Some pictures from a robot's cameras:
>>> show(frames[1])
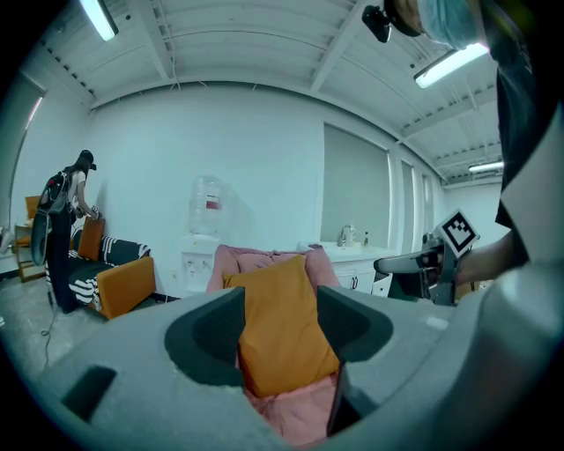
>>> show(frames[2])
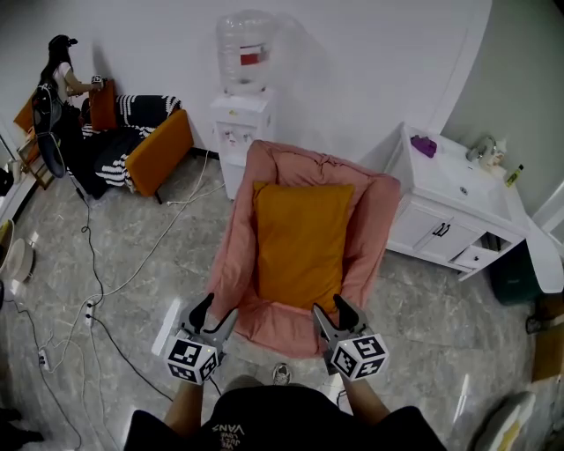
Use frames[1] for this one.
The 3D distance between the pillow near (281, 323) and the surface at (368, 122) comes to 2.90 meters.
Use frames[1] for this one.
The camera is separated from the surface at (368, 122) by 1.73 meters.
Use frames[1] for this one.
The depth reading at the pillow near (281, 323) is 0.41 meters.
